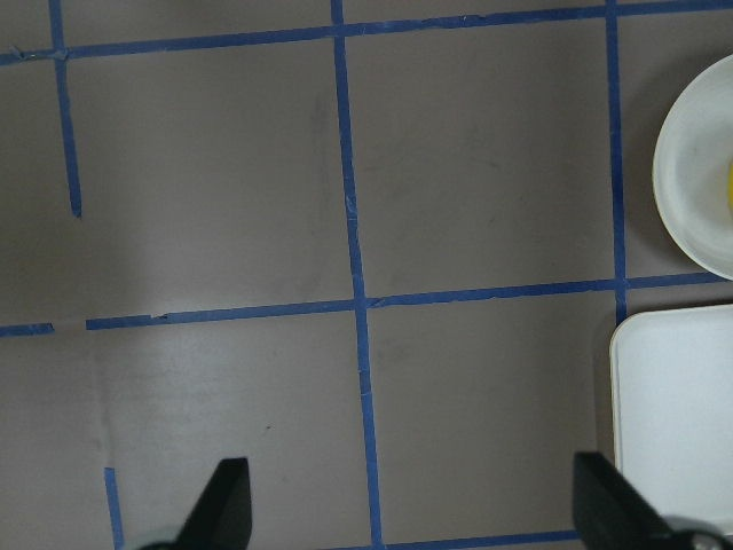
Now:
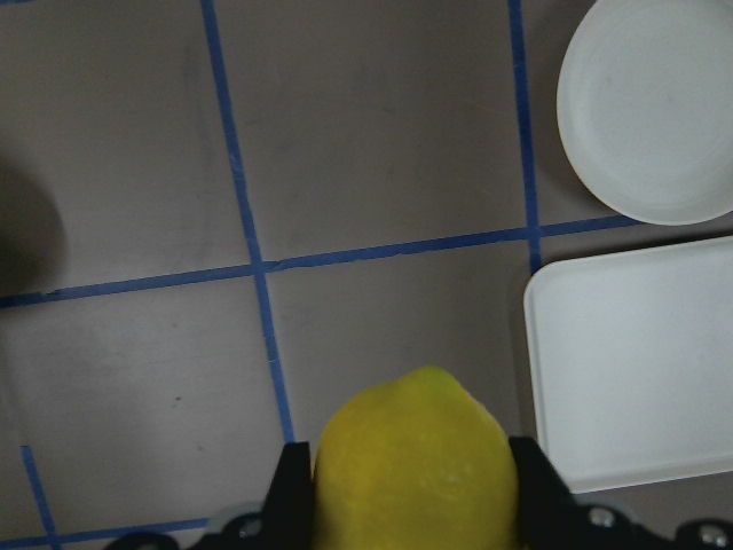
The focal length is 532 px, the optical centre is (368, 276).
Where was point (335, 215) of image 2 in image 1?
[437, 258]
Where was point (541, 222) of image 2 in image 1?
[628, 275]
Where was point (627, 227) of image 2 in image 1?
[706, 284]
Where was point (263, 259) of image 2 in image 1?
[366, 295]
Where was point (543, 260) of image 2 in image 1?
[628, 311]
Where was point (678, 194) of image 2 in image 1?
out of view
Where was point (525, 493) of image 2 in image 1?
on the gripper
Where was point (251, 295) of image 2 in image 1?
[351, 329]
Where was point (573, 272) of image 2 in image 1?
[657, 323]
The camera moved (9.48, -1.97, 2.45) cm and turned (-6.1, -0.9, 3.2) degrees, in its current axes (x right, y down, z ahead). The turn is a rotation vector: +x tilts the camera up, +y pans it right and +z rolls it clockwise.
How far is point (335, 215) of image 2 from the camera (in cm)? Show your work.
In image 1: (437, 258)
Lens distortion: small
Without the rotation = (437, 258) rotated by (6.1, 0.9, -3.2) degrees = (444, 197)
Disparity in x = 444 - 335 = 109 px
Pixels from centre = 444 - 368 = 76 px
Depth = (focal length × move right - pixels from centre × move ahead) / disparity = (532 × 9.48 - 76 × 2.45) / 109 = (5043.36 - 186.2) / 109 = 4857.16 / 109 = 44.6 cm
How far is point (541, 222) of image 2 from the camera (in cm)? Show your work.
In image 1: (628, 275)
Lens distortion: small
Without the rotation = (628, 275) rotated by (6.1, 0.9, -3.2) degrees = (638, 203)
Disparity in x = 638 - 541 = 97 px
Pixels from centre = 638 - 368 = 270 px
Depth = (focal length × move right - pixels from centre × move ahead) / disparity = (532 × 9.48 - 270 × 2.45) / 97 = (5043.36 - 661.5) / 97 = 4381.86 / 97 = 45.2 cm
